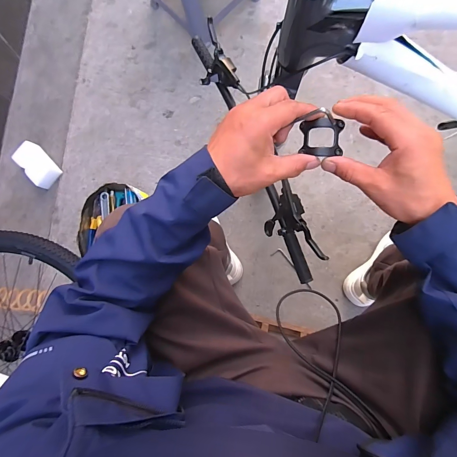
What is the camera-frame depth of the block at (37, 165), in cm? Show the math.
Opposite edges: (19, 146), (54, 183)
Physical size parallel to the image plane ≈ 18.0 cm
Size in the image = √((54 - 19)² + (183 - 146)²) = 51 px
Focal length ≈ 290 px
Depth = focal length × physical size / size in the image = 290 × 18.0 / 51 = 102.4 cm
